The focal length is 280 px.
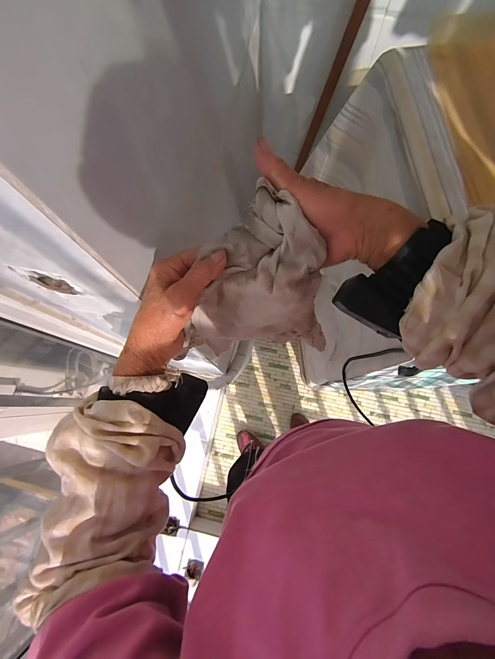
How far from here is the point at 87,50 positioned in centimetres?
17.5

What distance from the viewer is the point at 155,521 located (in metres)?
0.248

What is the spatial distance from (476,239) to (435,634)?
0.212 meters

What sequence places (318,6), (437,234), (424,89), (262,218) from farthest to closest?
(318,6) > (424,89) > (262,218) > (437,234)

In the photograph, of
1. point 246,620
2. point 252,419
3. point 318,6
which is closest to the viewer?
point 246,620

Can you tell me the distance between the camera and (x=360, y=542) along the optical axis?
139 mm

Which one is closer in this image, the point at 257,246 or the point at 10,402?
the point at 257,246

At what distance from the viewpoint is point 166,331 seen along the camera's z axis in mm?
241

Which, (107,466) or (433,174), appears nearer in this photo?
(107,466)

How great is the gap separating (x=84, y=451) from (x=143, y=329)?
0.353 ft

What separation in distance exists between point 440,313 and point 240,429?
109.4 centimetres

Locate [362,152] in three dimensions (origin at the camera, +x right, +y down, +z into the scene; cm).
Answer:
(16.3, -24.6, 40.9)

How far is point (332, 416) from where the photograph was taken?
118.0 cm

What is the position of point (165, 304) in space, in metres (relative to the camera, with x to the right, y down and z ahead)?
(-0.068, -0.019, 0.236)

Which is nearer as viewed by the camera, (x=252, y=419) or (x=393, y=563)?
(x=393, y=563)

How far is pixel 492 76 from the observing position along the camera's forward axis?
1.060 feet

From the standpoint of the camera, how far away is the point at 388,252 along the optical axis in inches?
9.10

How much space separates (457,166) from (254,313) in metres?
0.252

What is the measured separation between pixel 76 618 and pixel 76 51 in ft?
1.093

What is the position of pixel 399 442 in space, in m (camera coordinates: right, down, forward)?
(0.114, 0.085, 0.203)

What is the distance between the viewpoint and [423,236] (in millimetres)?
213

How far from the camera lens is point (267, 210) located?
9.29 inches

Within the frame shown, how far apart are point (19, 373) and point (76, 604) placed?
134.7 centimetres
